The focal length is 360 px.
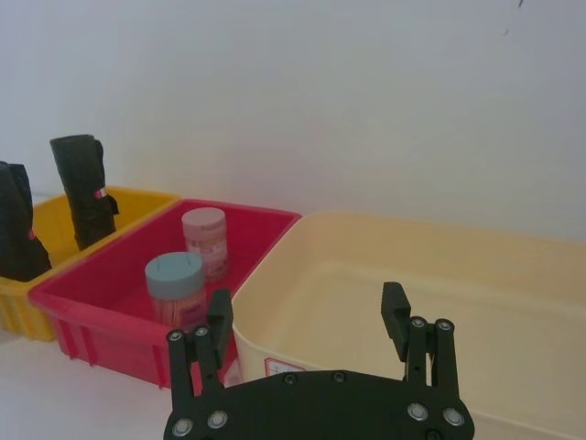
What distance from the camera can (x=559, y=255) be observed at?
0.366 m

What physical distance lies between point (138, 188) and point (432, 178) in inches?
18.53

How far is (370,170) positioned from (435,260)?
13.5 cm

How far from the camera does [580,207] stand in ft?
1.264

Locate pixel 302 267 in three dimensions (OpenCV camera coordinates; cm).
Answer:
(1.4, 5.6, 43.5)

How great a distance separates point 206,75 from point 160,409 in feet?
1.280

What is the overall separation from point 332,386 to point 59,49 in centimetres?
65.5

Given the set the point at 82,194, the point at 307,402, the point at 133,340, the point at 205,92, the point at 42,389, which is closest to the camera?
the point at 307,402

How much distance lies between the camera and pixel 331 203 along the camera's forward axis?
49.8 cm

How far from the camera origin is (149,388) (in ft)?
0.999

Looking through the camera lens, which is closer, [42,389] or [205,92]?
[42,389]

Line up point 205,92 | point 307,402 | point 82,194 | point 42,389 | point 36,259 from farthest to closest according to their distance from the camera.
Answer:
point 205,92
point 82,194
point 36,259
point 42,389
point 307,402

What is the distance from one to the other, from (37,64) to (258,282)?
55.4 centimetres

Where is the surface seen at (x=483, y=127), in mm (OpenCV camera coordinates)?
(206, -98, 381)

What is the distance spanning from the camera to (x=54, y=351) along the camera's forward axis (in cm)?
34.1

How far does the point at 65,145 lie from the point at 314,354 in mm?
363

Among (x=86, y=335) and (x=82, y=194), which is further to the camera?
(x=82, y=194)

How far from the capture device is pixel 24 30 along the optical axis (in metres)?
0.559

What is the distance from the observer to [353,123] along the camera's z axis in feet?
1.416

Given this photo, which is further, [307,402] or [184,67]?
[184,67]

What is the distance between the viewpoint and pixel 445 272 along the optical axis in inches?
16.30

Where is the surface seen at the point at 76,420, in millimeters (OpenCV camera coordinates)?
(-166, 155, 278)

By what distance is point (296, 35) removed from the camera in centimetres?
40.0
